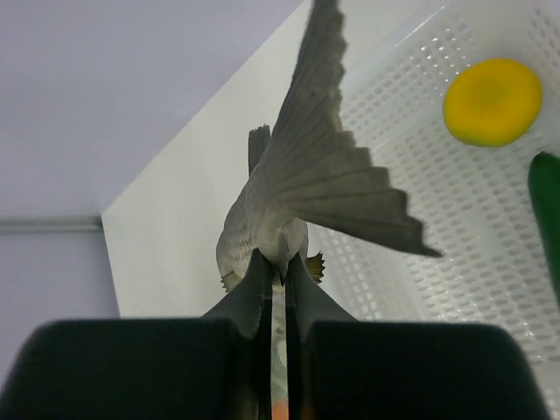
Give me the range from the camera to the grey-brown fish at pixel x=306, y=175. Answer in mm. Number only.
99
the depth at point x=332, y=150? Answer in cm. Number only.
9.3
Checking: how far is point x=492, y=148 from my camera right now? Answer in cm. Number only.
32.8
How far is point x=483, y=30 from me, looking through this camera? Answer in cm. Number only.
32.7
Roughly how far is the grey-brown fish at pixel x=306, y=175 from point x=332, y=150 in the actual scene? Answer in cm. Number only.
1.1
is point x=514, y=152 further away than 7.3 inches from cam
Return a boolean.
true
